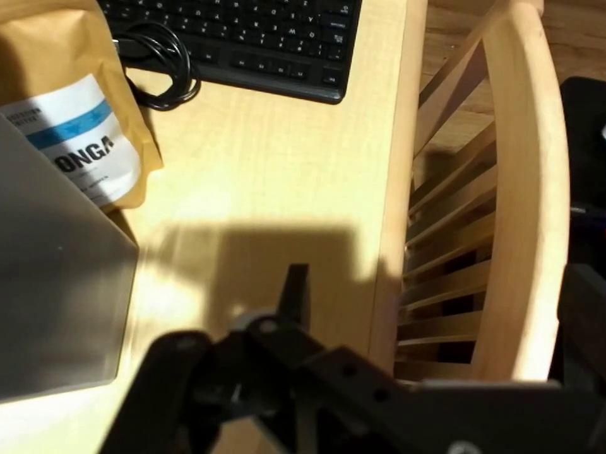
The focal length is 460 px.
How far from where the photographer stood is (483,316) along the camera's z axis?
13.68 inches

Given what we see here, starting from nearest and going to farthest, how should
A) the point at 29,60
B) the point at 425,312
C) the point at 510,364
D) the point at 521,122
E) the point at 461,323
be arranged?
the point at 29,60 → the point at 510,364 → the point at 521,122 → the point at 461,323 → the point at 425,312

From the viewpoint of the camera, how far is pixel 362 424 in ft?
0.261

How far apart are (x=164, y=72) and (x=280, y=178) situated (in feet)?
0.502

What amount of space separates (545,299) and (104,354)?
12.58 inches

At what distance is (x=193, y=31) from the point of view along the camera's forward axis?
458 millimetres

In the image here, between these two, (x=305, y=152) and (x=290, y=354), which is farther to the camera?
(x=305, y=152)

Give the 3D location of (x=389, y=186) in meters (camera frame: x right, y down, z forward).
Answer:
(0.083, -0.038, 0.438)

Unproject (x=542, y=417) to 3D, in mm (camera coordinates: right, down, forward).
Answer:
(46, 37, 85)

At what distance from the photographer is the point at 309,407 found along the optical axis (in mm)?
96

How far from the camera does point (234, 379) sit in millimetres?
116

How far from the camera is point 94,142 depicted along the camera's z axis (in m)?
0.339

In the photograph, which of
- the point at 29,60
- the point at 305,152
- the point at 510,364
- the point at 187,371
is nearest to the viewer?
the point at 187,371

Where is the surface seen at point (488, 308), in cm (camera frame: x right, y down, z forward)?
(14.3, 6.3, 34.6)

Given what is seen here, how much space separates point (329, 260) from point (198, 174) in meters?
0.145

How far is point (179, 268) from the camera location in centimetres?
41.5

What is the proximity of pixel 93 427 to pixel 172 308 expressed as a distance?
4.14 inches

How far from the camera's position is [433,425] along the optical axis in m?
0.074

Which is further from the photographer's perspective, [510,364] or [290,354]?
[510,364]

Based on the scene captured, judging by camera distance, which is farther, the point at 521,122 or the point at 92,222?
the point at 521,122

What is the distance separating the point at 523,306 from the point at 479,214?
0.158 metres

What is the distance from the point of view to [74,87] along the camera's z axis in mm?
299

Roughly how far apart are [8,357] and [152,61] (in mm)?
305
